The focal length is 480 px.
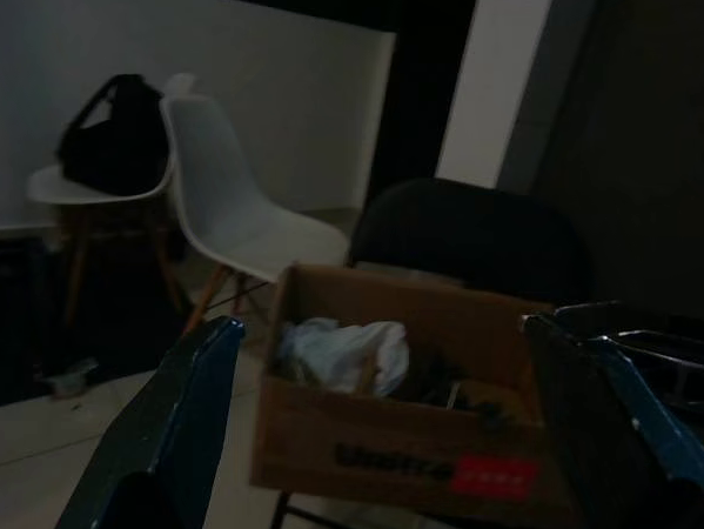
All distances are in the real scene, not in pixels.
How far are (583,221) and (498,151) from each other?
0.20 metres

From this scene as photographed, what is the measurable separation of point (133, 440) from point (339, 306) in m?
0.71

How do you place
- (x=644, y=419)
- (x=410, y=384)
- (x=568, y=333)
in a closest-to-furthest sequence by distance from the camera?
(x=644, y=419)
(x=568, y=333)
(x=410, y=384)

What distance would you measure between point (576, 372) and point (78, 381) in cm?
131.7

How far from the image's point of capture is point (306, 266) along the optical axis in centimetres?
77.1

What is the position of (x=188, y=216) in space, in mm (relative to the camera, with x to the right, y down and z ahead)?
(-386, -113, 1131)

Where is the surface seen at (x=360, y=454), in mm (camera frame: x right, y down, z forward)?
(9, 210, 528)

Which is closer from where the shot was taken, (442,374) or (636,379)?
(636,379)

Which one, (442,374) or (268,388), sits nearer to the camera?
(268,388)

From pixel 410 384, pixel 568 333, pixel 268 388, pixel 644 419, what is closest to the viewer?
pixel 644 419

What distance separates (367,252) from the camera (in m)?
0.85

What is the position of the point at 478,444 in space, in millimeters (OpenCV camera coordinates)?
(137, 194, 513)

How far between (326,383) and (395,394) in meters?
0.11

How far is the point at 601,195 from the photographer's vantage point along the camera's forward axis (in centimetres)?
82.4

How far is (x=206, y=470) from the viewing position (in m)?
0.08

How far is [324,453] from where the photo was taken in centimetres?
52.9

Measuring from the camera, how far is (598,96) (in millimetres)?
818

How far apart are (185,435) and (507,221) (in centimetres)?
81.5

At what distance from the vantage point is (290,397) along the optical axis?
497 mm

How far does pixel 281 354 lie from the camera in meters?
0.69

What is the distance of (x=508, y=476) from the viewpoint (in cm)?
53.0

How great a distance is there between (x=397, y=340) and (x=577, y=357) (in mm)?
639
